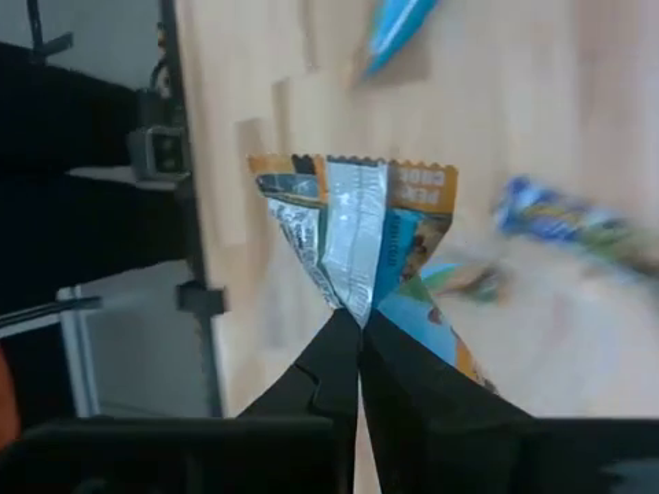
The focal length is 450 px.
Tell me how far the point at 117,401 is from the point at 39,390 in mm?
312

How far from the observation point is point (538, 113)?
0.972 ft

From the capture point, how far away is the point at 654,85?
10.56 inches

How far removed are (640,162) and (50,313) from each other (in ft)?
7.001

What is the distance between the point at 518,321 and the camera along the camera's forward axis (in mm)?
318

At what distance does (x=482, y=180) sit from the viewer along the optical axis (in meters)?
0.317

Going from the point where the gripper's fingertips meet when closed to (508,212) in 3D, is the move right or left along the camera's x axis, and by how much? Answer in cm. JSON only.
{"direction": "right", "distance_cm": 11.0}

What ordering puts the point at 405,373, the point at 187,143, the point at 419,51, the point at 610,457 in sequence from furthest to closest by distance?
the point at 187,143
the point at 419,51
the point at 405,373
the point at 610,457

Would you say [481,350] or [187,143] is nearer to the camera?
[481,350]

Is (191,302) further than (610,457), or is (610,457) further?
(191,302)

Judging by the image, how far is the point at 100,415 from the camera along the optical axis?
194.7cm

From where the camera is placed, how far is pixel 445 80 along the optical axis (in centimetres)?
31.9

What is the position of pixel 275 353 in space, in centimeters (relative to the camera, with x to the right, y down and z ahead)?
(-5.1, 9.9, 41.4)

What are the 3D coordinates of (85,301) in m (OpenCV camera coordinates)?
(-1.058, 0.235, 1.888)

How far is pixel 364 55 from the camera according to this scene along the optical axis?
342mm

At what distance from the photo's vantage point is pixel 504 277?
31.8cm

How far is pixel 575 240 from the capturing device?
277 mm

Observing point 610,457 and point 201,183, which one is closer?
point 610,457

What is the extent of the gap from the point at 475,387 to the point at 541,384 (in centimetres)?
28.9

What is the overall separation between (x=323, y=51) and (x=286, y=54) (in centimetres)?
3.5

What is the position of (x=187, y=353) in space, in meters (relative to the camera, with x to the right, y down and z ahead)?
(-0.537, 0.401, 1.659)

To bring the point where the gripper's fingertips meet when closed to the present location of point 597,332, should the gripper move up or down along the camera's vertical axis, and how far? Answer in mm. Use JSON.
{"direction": "down", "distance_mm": 37}

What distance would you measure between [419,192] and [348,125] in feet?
0.886

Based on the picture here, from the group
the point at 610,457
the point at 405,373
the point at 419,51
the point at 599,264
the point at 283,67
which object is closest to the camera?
the point at 610,457

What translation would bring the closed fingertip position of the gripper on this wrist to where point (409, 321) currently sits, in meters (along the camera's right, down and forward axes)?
(0.014, 0.000, 0.004)

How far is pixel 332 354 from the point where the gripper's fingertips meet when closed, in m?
0.031
